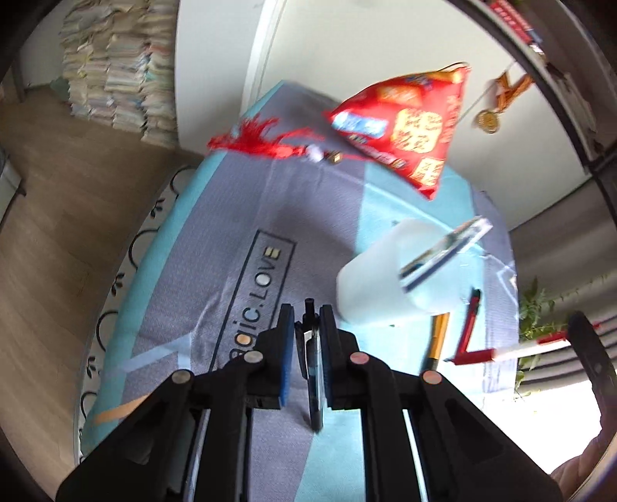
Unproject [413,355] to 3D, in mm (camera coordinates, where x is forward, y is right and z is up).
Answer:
(226, 115, -115)

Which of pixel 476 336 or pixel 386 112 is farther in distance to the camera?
pixel 476 336

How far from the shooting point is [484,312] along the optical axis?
0.958 feet

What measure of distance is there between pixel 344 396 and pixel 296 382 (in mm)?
132

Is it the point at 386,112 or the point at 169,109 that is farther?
the point at 169,109

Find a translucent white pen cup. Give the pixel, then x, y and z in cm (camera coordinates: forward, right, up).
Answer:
(390, 277), at (14.4, 5.1, -1.6)

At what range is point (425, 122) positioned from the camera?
8.81 inches

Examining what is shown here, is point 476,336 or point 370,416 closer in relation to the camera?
point 370,416

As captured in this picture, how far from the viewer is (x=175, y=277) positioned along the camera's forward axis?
0.585 ft

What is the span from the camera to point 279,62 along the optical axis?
0.46 m

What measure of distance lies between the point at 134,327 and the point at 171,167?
833 millimetres

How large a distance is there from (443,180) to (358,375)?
0.41 metres

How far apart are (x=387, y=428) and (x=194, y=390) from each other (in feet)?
0.21

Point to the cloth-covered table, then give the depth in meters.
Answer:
(247,192), 0.232 meters

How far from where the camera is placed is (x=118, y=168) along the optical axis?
683mm

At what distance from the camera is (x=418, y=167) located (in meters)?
0.28

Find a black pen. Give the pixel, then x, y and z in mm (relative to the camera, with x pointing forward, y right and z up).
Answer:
(313,371), at (131, 2, -72)

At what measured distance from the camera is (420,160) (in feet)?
0.87

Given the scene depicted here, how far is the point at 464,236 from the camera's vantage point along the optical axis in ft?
0.49

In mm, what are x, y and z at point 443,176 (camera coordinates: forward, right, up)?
(380, 253, 143)
